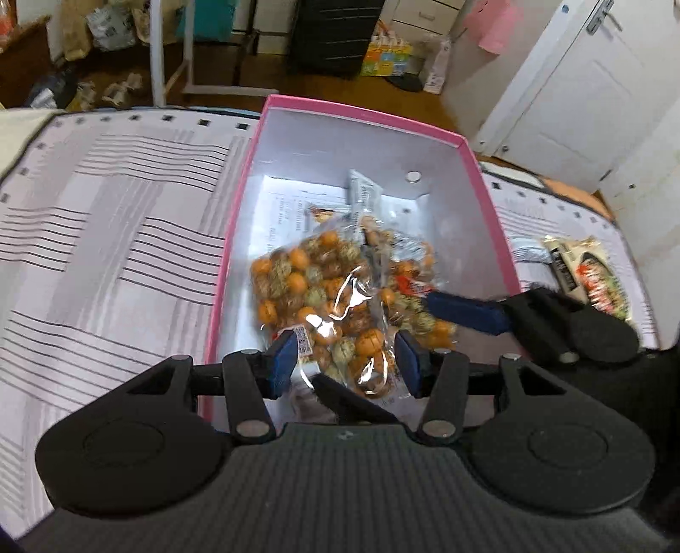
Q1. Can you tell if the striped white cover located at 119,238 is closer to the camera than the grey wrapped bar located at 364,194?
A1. Yes.

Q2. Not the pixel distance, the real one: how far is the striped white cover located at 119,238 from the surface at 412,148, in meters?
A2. 0.307

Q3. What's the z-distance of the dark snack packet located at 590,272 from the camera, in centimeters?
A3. 34.3

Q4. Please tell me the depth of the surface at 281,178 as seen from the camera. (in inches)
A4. 13.3

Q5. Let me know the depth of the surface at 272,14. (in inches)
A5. 43.4

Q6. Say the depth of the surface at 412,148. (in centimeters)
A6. 31.0

